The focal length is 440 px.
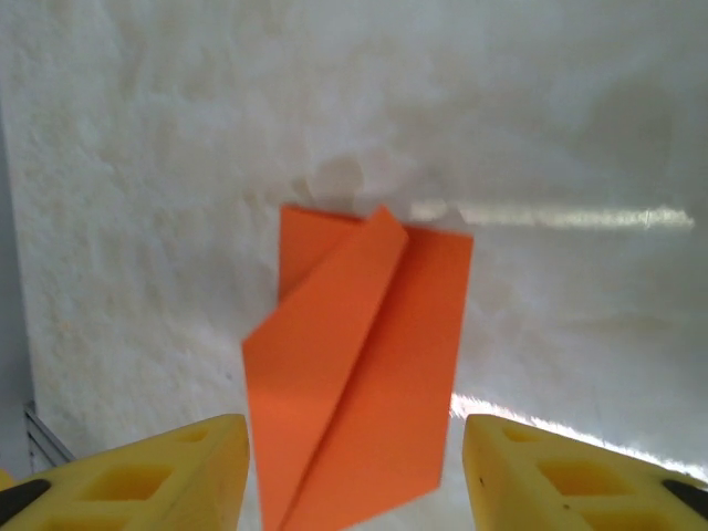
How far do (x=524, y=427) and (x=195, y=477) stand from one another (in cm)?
5.8

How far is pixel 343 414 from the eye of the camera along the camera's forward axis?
0.184m

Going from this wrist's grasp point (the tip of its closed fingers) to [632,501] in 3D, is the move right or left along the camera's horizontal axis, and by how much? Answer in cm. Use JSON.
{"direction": "right", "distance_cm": 3.7}

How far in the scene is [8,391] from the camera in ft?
1.819

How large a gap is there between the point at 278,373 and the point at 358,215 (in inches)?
2.81

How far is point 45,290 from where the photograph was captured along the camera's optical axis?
0.453 meters

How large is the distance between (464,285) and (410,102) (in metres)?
0.066

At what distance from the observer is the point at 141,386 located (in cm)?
32.5

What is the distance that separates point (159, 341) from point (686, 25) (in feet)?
1.003

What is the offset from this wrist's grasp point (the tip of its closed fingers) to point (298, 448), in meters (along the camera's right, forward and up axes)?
(-0.025, 0.092, -0.041)

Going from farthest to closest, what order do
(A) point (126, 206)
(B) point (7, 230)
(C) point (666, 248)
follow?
(B) point (7, 230) → (A) point (126, 206) → (C) point (666, 248)

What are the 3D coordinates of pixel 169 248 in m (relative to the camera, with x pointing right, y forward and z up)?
(-0.115, 0.271, 0.014)

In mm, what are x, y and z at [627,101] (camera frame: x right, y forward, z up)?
(70, 110, 43)

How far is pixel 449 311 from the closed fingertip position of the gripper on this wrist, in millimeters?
68

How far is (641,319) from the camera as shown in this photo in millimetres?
114

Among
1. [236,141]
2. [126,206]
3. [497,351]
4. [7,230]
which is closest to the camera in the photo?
[497,351]

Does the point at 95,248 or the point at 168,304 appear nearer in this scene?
the point at 168,304

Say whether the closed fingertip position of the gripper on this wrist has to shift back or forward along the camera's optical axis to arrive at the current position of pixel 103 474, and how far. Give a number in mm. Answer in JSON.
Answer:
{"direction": "back", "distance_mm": 26}

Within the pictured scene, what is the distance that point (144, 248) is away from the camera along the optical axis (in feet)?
0.963

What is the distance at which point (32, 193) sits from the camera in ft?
1.445

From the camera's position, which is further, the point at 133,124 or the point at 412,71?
the point at 133,124

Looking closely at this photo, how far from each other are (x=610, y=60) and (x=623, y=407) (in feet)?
0.305

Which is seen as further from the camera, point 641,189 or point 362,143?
point 362,143

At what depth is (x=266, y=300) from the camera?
8.46 inches

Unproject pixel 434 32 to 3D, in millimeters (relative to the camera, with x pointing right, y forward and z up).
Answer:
(26, 142, 78)

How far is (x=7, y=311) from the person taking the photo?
1.764 feet

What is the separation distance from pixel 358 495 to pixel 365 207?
12.3cm
